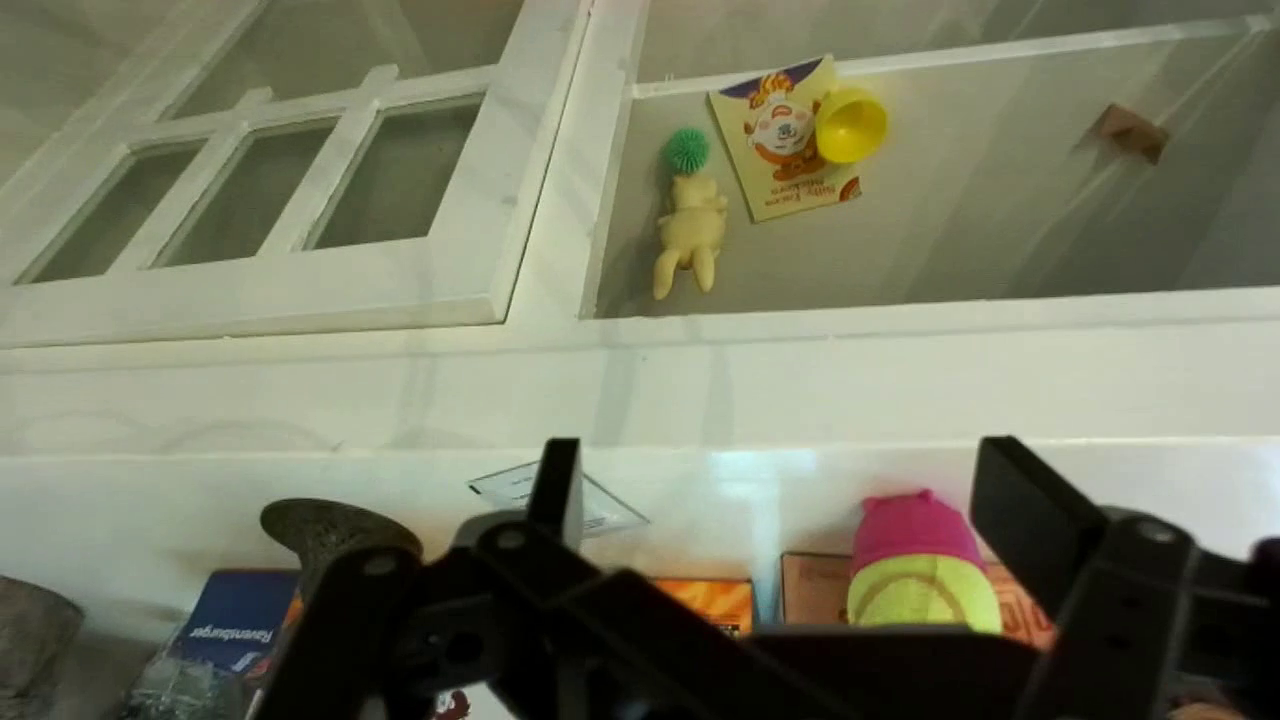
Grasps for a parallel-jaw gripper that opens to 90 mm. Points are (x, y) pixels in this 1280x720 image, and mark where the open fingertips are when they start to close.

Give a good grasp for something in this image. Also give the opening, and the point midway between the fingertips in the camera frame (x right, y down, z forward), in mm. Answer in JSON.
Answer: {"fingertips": [[655, 241], [722, 265]], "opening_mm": 63, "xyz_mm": [39, -97, 636]}

